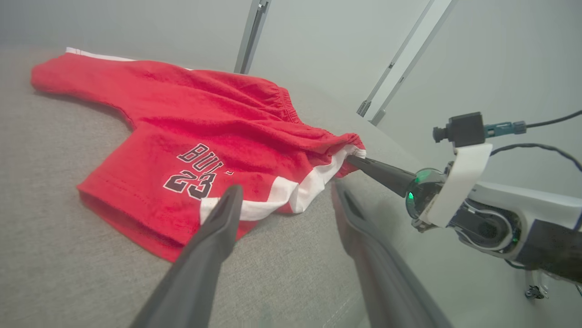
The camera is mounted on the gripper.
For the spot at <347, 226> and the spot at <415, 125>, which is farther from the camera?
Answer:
the spot at <415, 125>
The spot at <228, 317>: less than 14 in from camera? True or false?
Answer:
true
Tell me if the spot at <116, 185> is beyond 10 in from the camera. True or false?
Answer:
false
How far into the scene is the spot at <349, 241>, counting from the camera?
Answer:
3.2 in
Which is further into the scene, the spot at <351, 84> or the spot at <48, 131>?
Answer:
the spot at <351, 84>
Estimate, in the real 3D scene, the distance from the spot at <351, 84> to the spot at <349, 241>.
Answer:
54.4 in
